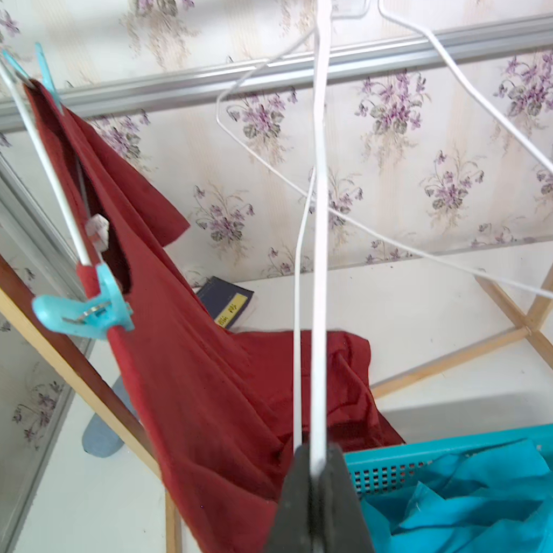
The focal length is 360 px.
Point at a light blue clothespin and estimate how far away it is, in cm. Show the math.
Location: (86, 319)
Endpoints: (52, 330), (121, 293)
Span in the image = √((121 − 52)² + (330 − 293)²) = 78 px
Physical span ≈ 2.8 cm
Distance = focal length × physical span ÷ span in the image = 360 × 2.8 ÷ 78 = 12.9 cm
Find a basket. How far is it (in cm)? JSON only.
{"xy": [380, 469], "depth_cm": 41.4}
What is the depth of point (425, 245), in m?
0.78
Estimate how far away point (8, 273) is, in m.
0.27
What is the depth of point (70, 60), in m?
0.51
